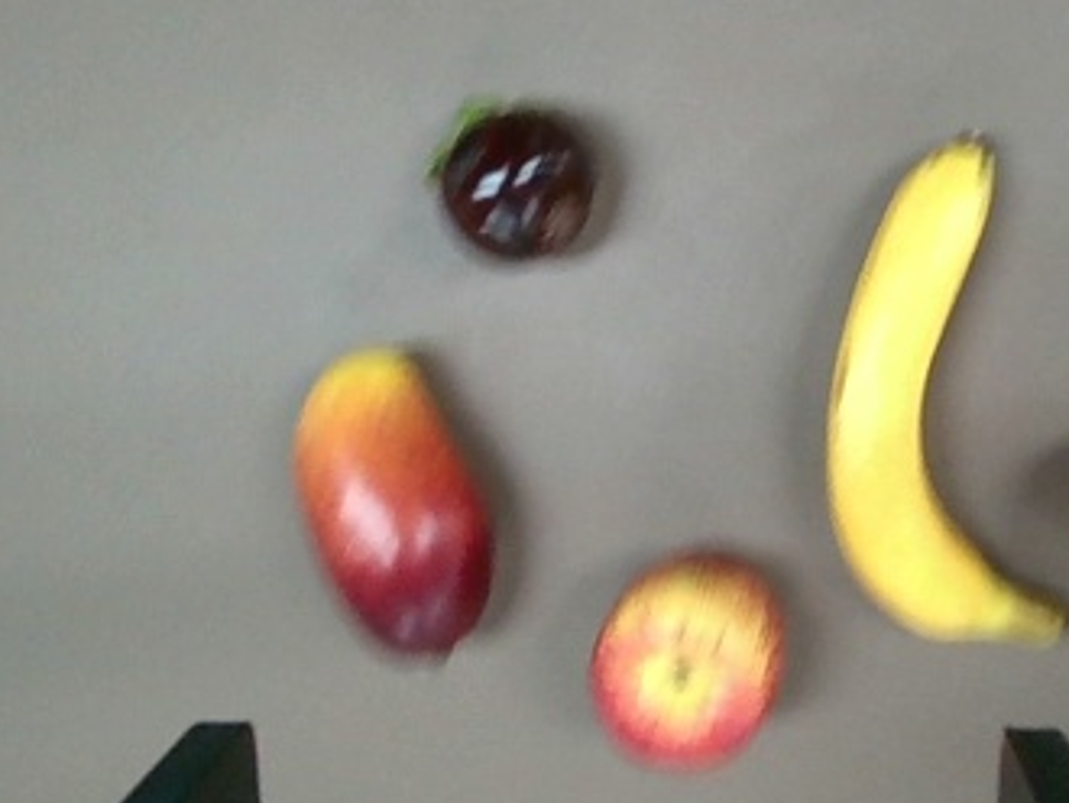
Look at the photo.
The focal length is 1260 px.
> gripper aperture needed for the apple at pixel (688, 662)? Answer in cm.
Around 6.9 cm across.
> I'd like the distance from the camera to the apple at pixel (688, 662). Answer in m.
I'd estimate 0.445 m.
